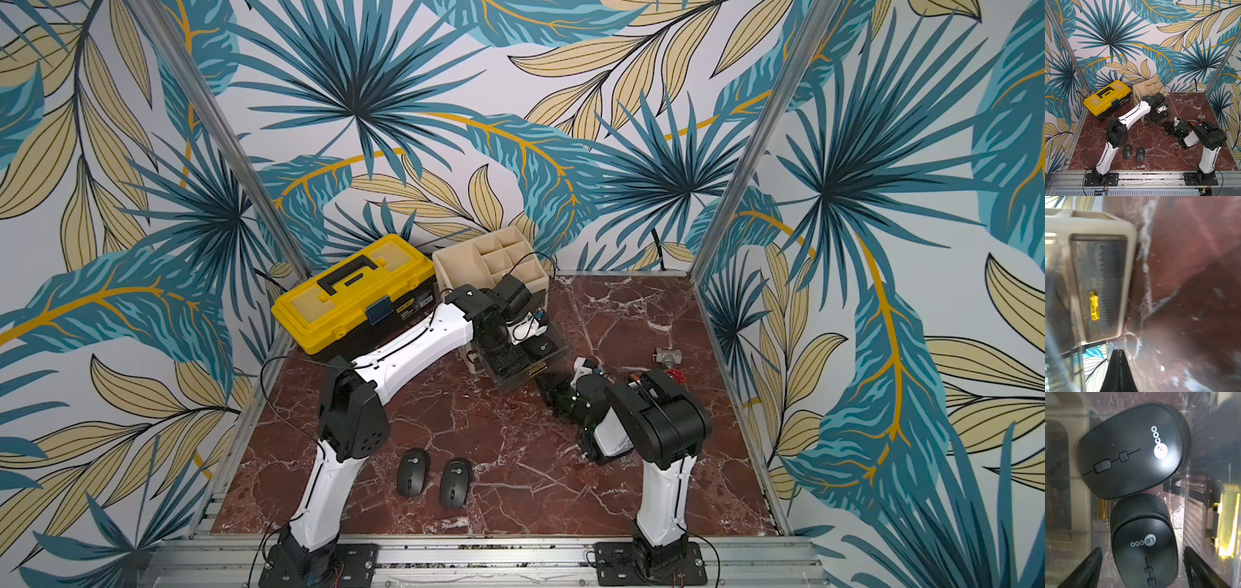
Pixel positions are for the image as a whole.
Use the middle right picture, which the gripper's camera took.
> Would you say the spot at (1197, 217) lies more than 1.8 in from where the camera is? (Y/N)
Y
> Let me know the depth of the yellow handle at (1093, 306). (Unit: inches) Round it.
approx. 6 in
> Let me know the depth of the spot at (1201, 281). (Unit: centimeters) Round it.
approx. 8 cm
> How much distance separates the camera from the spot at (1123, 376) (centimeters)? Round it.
approx. 7 cm
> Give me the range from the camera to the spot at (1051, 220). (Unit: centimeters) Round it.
approx. 9 cm
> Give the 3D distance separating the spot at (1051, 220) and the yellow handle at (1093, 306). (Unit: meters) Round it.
approx. 0.11 m
